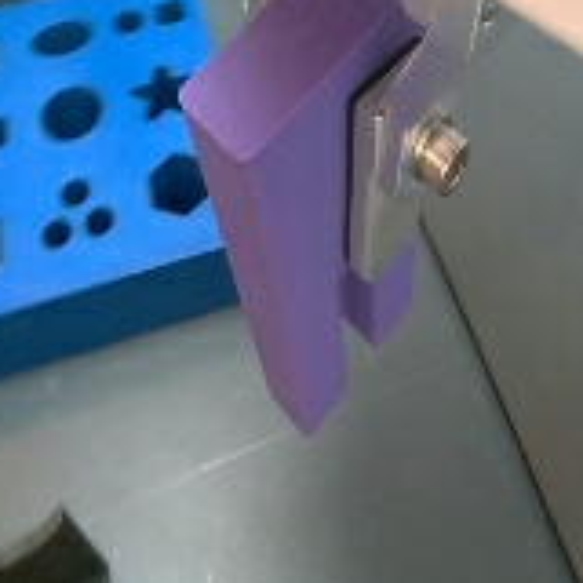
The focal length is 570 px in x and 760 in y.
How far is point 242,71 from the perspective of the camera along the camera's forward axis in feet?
0.40

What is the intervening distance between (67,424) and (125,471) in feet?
0.15

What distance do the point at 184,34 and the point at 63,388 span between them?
220mm

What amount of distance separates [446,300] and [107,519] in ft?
0.80

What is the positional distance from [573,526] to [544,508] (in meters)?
0.02

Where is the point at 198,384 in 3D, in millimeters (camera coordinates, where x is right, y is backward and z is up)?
(-60, -371, -45)

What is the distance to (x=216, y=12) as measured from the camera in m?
0.54

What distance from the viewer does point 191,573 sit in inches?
12.56

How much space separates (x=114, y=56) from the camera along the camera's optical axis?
1.433 feet

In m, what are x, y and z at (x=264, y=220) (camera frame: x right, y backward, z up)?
(-0.006, -0.125, 0.012)

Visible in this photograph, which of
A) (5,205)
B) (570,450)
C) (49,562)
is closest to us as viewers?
(49,562)

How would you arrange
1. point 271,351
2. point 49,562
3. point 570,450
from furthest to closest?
point 570,450 → point 49,562 → point 271,351

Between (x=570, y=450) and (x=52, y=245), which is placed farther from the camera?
(x=52, y=245)

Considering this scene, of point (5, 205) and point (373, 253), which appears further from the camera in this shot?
point (5, 205)

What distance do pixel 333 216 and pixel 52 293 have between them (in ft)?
0.83

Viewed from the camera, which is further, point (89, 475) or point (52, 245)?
point (52, 245)

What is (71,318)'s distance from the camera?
0.36 meters

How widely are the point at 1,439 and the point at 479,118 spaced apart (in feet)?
1.15

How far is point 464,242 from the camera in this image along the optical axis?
390mm

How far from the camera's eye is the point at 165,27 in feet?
1.48

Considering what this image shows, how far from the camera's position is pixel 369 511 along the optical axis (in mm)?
332

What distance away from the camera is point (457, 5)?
103 mm

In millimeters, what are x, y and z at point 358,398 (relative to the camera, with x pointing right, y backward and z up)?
(44, -364, -52)
